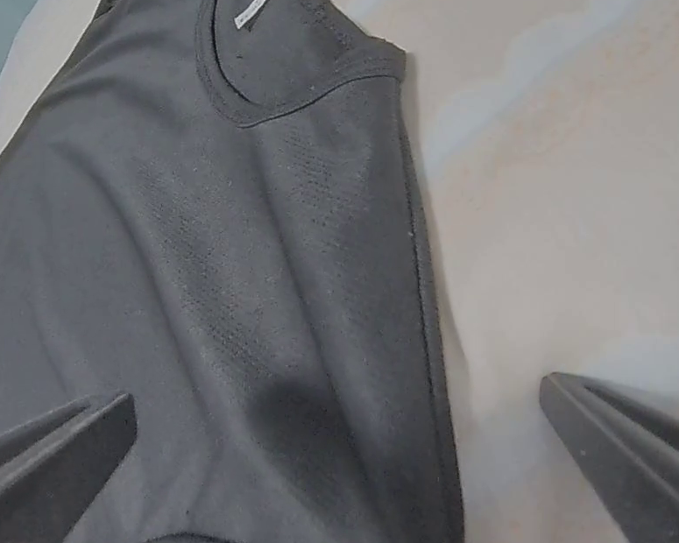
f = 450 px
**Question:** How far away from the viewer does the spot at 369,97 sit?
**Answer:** The image puts the spot at 369,97 at a depth of 13.2 cm.

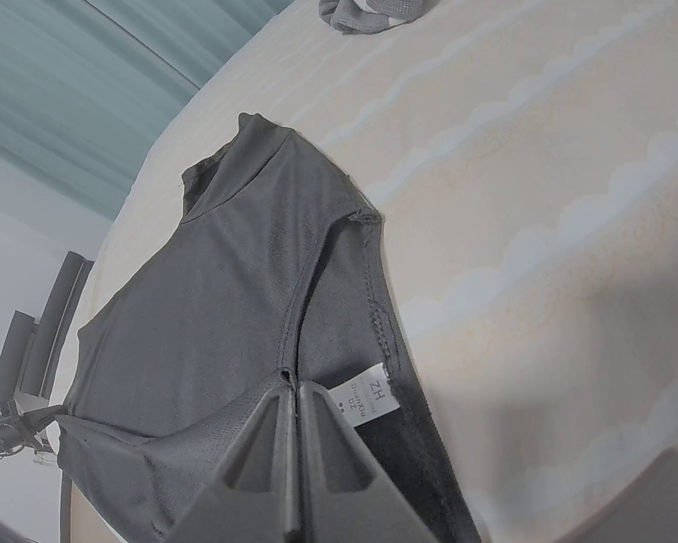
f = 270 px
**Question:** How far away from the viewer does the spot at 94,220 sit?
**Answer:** The image puts the spot at 94,220 at a depth of 181.5 cm.

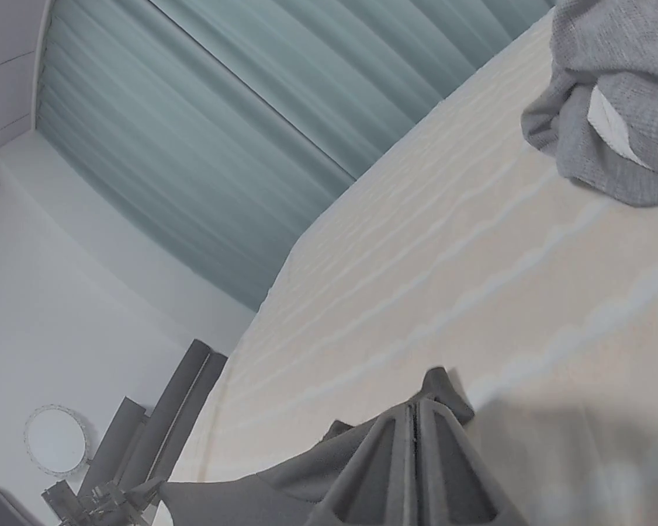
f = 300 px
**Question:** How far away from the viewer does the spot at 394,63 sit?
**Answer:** The image puts the spot at 394,63 at a depth of 111.2 cm.

